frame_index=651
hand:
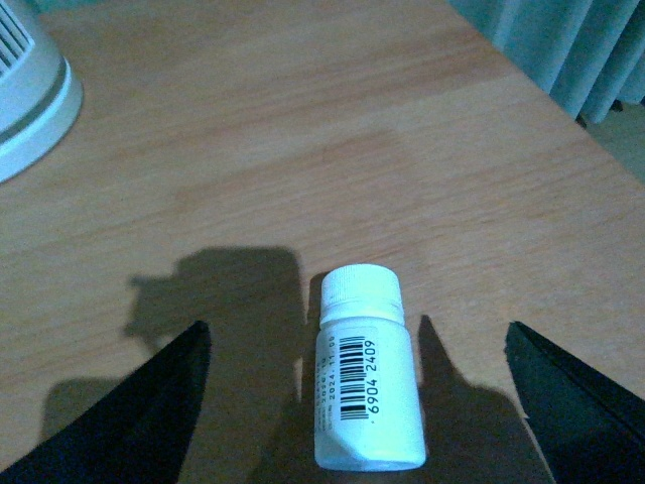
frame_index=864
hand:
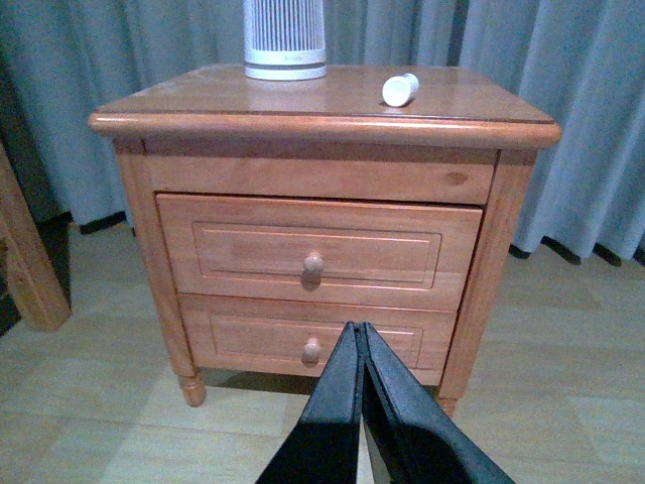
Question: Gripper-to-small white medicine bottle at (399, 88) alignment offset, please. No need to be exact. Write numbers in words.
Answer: Seven centimetres to the right, then zero centimetres up.

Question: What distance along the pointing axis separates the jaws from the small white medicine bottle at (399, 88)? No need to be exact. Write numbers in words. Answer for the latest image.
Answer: Thirty-eight centimetres.

